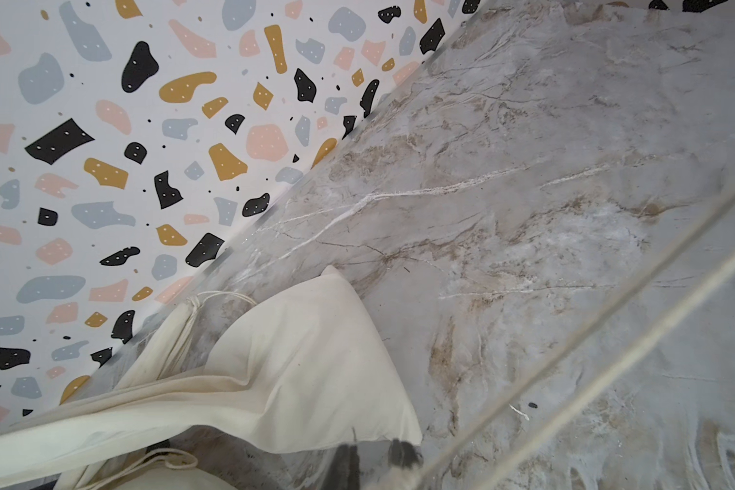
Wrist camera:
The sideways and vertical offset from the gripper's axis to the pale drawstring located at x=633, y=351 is 20 centimetres to the right and 8 centimetres down.
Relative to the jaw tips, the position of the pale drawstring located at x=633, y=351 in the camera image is higher.
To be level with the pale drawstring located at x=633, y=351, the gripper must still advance 14 centimetres.
